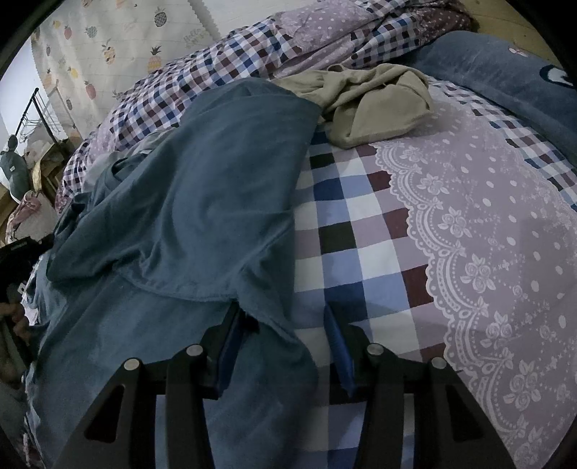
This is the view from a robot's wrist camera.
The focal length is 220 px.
Question: How far does the checked bedspread at (346,231) lie from the point of view of this shot? (in inches) Use a full sentence.
Answer: Seen from the camera, the checked bedspread at (346,231) lies at a depth of 5.9 inches.

Question: what is distance of the blue shirt at (202,202) to the camera
(in inches) Use a full sentence.
Answer: The z-distance from the camera to the blue shirt at (202,202) is 6.0 inches.

Question: Judge whether the beige garment at (374,105) lies more than 5.5 inches away from the camera.
Answer: yes

Question: Does point (215,343) lie farther from the camera than point (293,252)?
Answer: no

Question: Find the depth of point (227,74). (in inches) Use a full sentence.
Answer: Point (227,74) appears at a camera distance of 17.7 inches.

Question: is point (203,302) further away than 2 inches from cam
Answer: yes

Question: How far into the scene is point (176,88), counting from the camera? (in inches) Use a full sentence.
Answer: Looking through the camera, point (176,88) is about 18.2 inches away.

